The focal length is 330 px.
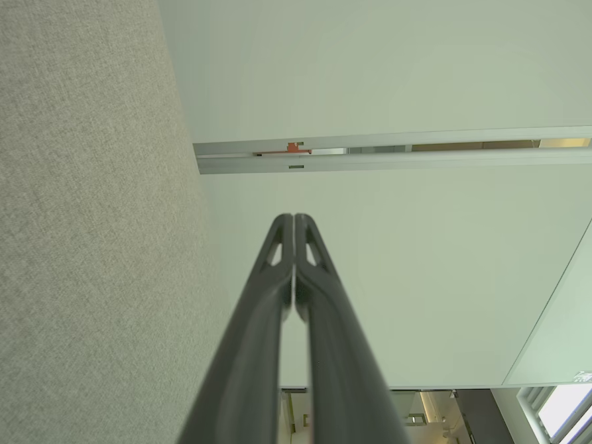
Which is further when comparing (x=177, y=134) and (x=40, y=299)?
(x=177, y=134)

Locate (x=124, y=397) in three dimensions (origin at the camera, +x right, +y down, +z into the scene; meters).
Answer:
(-0.128, 0.133, 0.241)

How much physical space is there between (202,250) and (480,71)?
0.617 m

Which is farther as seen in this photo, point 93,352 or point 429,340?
point 429,340

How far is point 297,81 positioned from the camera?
0.648m

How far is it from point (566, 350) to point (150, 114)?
53.75 inches

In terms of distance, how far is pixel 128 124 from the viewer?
0.815ft

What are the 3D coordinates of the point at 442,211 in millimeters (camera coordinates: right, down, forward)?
(357, -26, 800)

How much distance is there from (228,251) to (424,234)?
1.694 feet

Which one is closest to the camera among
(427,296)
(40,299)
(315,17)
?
(40,299)

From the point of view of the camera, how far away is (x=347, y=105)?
0.672 metres

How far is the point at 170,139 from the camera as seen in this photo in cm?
32.3

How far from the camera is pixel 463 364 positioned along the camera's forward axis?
3.674 feet

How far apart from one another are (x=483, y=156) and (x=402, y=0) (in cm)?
37.0

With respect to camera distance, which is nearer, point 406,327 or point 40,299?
point 40,299

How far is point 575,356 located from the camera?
3.521ft

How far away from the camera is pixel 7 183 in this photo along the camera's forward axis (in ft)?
0.490

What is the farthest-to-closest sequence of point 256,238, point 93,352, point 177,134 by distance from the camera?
1. point 256,238
2. point 177,134
3. point 93,352

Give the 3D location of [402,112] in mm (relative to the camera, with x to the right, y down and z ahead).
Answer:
(223, -230, 674)

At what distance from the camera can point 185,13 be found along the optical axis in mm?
582

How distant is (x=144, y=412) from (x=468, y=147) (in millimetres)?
753

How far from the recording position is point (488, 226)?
82.0 cm

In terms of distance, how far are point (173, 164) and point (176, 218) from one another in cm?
5.6
